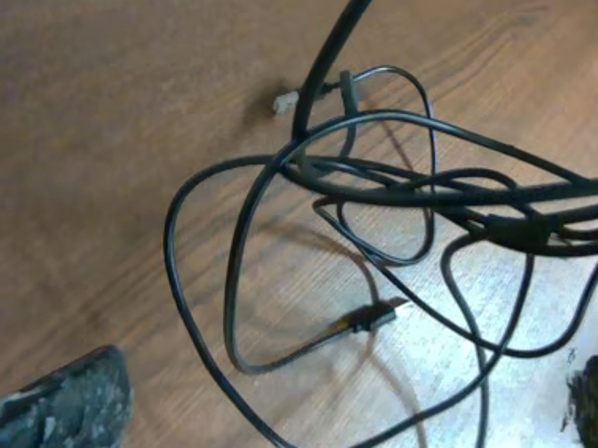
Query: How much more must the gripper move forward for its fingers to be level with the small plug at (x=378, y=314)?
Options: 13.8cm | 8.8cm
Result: 13.8cm
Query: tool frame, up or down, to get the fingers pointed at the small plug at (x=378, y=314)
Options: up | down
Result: down
